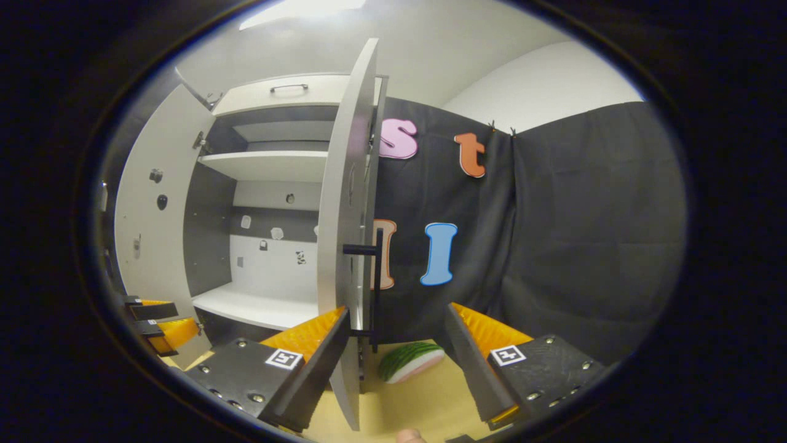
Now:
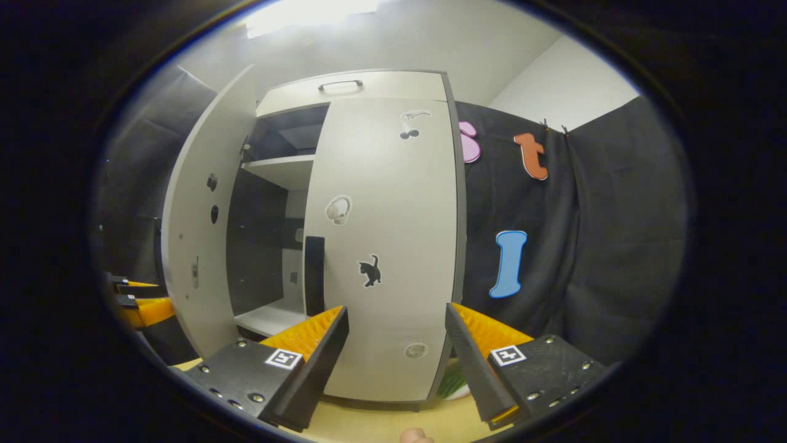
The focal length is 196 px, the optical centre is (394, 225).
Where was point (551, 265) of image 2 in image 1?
[483, 257]
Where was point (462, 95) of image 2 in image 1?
[417, 97]
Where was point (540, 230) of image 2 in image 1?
[472, 224]
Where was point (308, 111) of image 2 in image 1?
[260, 111]
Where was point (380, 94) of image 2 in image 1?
[322, 97]
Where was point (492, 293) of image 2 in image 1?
[423, 280]
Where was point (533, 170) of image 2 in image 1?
[469, 167]
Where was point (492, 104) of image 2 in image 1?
[446, 105]
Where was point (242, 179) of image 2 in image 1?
[198, 171]
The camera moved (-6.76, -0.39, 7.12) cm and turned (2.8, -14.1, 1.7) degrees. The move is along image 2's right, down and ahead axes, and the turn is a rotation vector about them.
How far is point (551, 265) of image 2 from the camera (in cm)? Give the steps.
Same point in image 1: (483, 257)
Lens distortion: too large to triangulate
Depth: about 65.4 cm
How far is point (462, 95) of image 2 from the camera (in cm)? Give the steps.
Same point in image 1: (417, 97)
Lens distortion: too large to triangulate
Depth: about 157.3 cm
